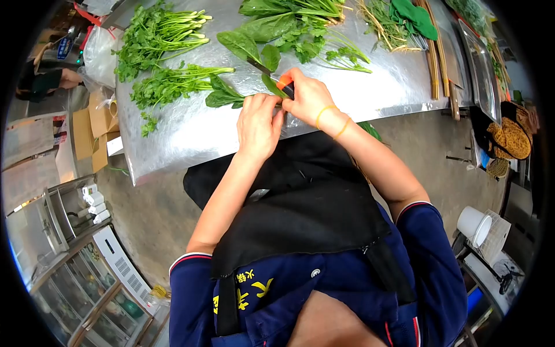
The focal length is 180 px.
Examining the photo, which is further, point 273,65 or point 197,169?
point 197,169

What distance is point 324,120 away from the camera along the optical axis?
9.94 inches

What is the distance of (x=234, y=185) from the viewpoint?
0.968ft

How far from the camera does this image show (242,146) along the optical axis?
30.5cm

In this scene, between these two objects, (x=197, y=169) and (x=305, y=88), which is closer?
(x=305, y=88)

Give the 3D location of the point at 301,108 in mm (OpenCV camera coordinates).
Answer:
(45, -104, 267)

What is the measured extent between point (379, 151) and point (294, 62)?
0.814 ft

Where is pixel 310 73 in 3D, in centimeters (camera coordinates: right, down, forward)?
(7.8, -21.2, 32.3)

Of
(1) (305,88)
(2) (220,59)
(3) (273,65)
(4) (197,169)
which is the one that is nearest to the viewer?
(1) (305,88)

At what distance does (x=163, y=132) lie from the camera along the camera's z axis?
0.373 metres

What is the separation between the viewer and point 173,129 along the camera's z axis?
0.370 m

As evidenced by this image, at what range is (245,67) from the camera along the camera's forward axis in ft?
1.076

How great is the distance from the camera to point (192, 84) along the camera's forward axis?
0.317m

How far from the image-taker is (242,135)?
30.4 centimetres

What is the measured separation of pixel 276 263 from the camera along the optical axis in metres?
0.181

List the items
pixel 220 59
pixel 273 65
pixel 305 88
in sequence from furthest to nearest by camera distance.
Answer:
1. pixel 220 59
2. pixel 273 65
3. pixel 305 88

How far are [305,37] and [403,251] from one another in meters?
0.427

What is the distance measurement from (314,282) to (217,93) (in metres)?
0.363

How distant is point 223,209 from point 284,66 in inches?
12.13

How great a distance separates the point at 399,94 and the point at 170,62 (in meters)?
0.573

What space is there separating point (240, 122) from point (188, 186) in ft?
1.323

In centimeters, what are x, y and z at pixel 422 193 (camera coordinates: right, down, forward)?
(24.8, 3.1, 21.5)

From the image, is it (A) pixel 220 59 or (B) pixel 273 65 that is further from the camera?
(A) pixel 220 59
